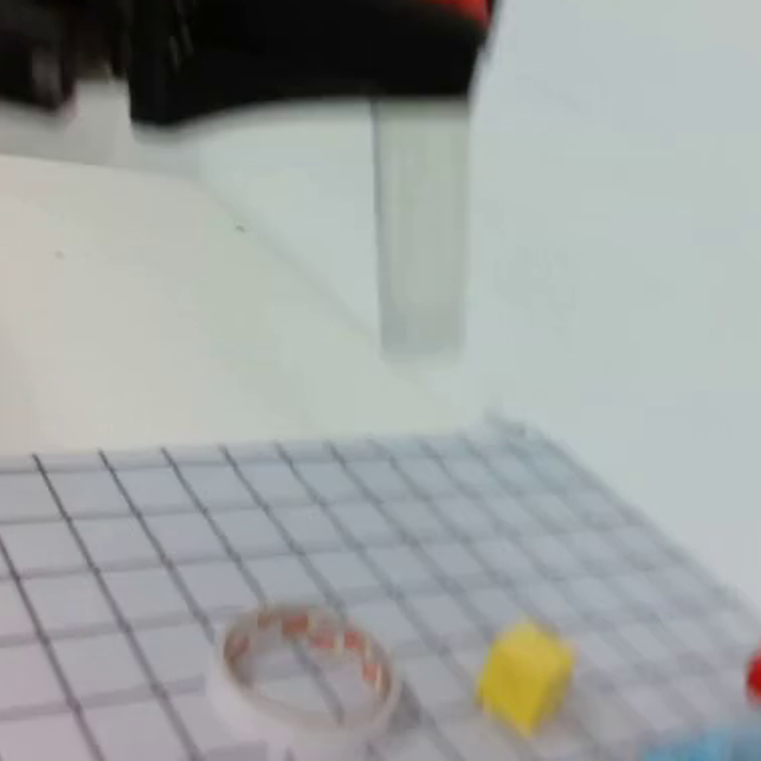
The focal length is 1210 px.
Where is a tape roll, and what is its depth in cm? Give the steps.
Position in the image: (355, 729)
Opposite edges: (208, 683), (399, 683)
Size in pixels = 399 - 208 = 191 px
Actual size ≈ 9.3 cm
Distance from the camera = focal length × actual size / size in pixels = 1210 × 9.3 / 191 = 58.9 cm
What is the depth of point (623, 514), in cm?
87.6
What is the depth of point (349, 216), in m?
1.178
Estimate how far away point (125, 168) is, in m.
1.420
